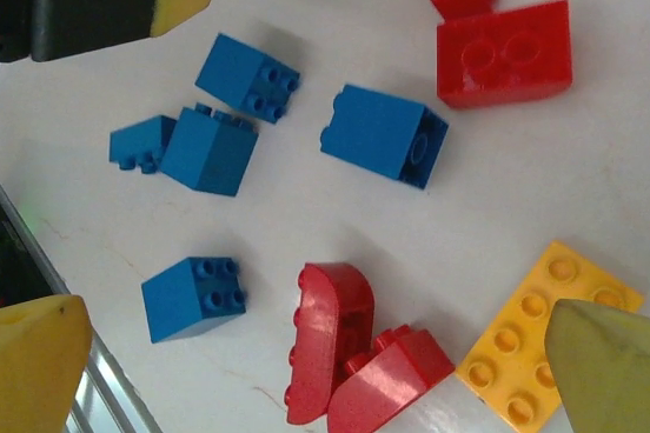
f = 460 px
Q: Measure how far the blue lego near <389, 134> is from the gripper's fingertips. Give it in cm. Leave out the unit.
A: 10.2
Q: How far ahead of your fingertips is the yellow brick near <506, 367>, counting only the way the gripper faces (cm)? Leave out the unit.
A: 4.4
Q: The yellow brick near <506, 367>, left or right of the fingertips, and how much (cm)? Leave out the unit. Positive means right.
A: +6.8
